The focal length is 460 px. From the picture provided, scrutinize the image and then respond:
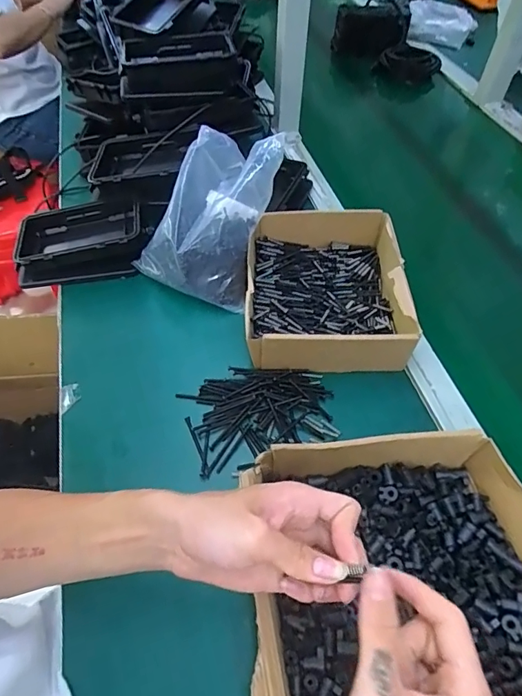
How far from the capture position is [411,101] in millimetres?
1032

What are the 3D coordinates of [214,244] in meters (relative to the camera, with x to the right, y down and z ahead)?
(-0.058, -0.128, 0.558)

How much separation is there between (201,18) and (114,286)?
1.714 feet

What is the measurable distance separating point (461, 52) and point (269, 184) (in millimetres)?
861

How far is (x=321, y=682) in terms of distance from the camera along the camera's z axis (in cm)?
35.2

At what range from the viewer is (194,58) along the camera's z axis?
2.314ft

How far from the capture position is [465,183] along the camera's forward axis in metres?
1.032

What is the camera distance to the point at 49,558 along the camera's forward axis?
33.7 centimetres

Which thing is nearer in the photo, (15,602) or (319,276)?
(15,602)

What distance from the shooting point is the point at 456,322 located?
1229 millimetres

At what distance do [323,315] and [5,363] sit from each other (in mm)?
773

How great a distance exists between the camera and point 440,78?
3.206ft

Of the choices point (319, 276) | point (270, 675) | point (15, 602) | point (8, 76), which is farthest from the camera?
point (8, 76)

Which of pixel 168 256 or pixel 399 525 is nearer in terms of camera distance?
pixel 399 525

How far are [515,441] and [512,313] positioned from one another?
0.327 m

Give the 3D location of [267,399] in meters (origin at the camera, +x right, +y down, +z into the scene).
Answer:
(0.007, 0.056, 0.509)

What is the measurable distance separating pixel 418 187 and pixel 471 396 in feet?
1.848

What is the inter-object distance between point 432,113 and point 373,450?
900 millimetres

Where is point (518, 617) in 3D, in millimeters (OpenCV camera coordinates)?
(200, 209, 379)

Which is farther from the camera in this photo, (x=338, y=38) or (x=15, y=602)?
(x=338, y=38)

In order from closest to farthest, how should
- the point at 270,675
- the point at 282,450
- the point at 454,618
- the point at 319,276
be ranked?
the point at 454,618 → the point at 270,675 → the point at 282,450 → the point at 319,276

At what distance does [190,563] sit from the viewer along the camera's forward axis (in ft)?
0.998

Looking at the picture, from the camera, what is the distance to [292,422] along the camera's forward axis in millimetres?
498
